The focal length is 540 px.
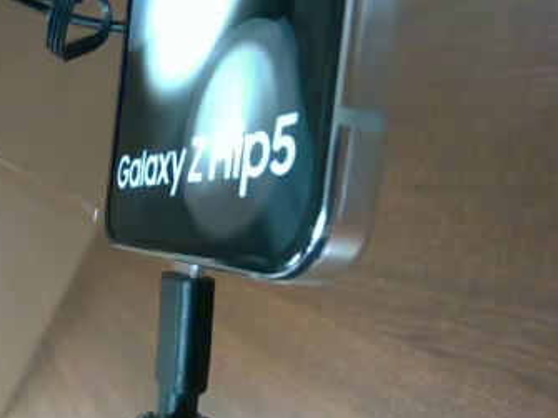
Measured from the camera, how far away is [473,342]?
31.3 centimetres

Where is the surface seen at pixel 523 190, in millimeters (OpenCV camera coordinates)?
(138, -10, 342)

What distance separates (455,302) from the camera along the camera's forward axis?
335 millimetres

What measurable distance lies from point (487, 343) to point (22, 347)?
29.08 inches

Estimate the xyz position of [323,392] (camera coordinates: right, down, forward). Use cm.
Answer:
(2.9, 12.4, 36.7)

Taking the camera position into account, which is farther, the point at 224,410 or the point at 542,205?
the point at 224,410

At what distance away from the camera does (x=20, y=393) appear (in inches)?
30.67

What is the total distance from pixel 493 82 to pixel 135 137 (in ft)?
1.153

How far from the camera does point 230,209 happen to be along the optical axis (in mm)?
78

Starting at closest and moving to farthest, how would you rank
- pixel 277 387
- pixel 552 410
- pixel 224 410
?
1. pixel 552 410
2. pixel 277 387
3. pixel 224 410

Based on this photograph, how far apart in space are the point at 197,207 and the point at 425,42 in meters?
0.439

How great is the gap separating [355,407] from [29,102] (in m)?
0.675

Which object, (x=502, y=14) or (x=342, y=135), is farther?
(x=502, y=14)

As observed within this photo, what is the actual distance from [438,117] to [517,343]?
0.186 metres

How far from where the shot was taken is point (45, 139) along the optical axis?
0.798m

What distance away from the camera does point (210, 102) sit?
0.281ft

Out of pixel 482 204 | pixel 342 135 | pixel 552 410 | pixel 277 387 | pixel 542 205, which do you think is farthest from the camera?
pixel 277 387

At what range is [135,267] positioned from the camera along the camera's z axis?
68.6cm

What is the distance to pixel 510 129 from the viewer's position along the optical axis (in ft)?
1.221

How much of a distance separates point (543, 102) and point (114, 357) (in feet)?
1.605

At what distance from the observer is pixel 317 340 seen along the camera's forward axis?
39.5cm

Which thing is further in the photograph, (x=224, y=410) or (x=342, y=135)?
(x=224, y=410)

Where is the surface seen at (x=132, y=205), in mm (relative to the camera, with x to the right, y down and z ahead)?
(-28, -1, 102)
